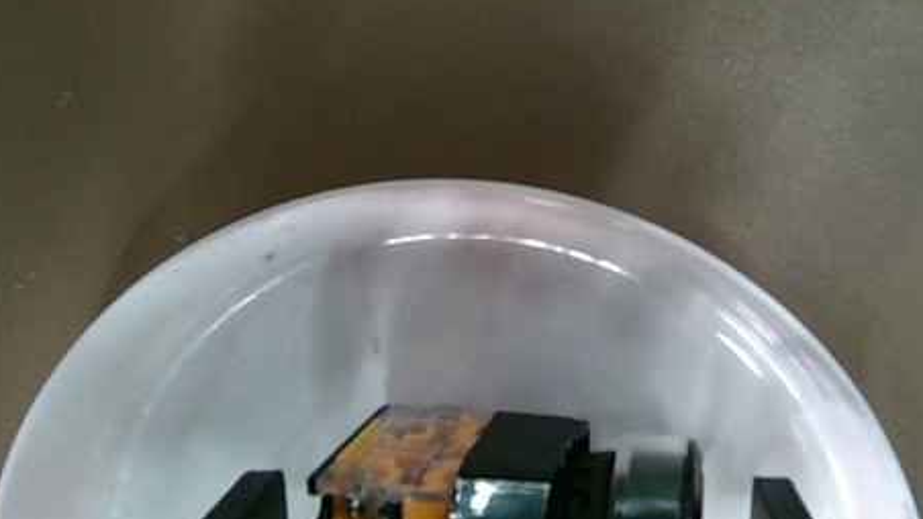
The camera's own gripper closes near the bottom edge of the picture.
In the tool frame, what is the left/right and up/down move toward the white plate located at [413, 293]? 2.3 centimeters left / 4.3 centimeters up.
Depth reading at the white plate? Roughly 16.0 centimeters.
